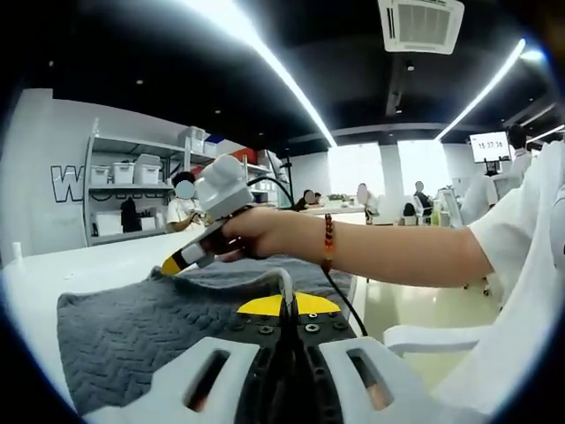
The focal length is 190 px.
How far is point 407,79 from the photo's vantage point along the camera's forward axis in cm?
202.0

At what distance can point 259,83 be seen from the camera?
2389 mm

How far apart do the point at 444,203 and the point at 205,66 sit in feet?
15.367

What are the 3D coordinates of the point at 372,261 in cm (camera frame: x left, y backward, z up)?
(-9.4, -18.3, -5.5)

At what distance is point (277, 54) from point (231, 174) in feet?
8.408

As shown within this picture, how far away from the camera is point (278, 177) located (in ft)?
6.698

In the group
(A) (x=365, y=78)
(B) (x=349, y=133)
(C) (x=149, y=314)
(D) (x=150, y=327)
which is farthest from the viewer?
(B) (x=349, y=133)

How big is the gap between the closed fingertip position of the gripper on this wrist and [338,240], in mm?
97

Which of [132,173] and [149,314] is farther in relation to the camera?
[132,173]

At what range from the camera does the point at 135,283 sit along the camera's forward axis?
0.234 metres

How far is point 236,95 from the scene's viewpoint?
2.602 m

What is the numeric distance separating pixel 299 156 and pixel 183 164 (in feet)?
12.280

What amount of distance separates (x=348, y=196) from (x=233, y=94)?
2921mm

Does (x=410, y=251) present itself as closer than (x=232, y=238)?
Yes

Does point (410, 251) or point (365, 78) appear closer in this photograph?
point (410, 251)

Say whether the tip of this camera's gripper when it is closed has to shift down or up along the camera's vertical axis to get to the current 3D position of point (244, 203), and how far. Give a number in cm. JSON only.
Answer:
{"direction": "up", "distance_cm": 6.1}

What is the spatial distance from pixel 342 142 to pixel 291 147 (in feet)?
5.107

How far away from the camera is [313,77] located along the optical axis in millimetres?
2383

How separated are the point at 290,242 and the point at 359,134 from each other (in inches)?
210.21

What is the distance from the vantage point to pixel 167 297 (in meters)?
0.211

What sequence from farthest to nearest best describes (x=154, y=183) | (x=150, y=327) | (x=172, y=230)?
(x=154, y=183)
(x=172, y=230)
(x=150, y=327)

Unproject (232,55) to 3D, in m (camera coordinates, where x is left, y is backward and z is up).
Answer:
(0.657, -1.640, 1.941)

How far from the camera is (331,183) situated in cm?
541.2

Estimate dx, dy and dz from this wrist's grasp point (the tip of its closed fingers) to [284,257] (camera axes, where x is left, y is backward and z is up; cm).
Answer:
(0.0, -31.5, -5.9)

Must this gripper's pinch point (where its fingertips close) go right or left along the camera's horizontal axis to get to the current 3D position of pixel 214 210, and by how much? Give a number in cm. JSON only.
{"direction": "left", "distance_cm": 8.7}

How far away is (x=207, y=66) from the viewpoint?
172.3cm

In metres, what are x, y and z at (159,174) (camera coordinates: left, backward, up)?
(2.098, -2.552, 0.621)
